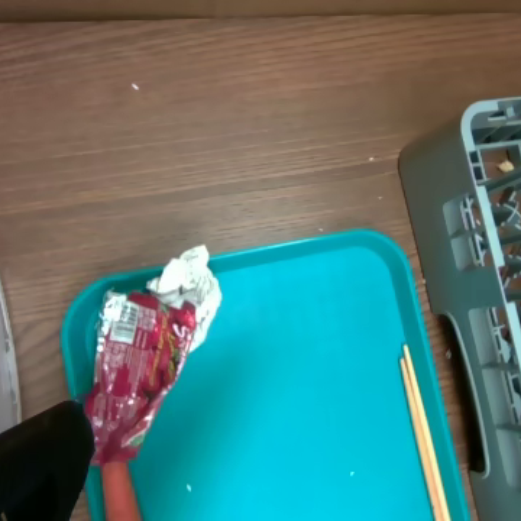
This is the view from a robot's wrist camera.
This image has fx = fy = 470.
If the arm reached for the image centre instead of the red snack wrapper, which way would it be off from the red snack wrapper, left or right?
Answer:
Right.
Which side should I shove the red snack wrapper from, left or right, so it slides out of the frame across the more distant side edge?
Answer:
Left.
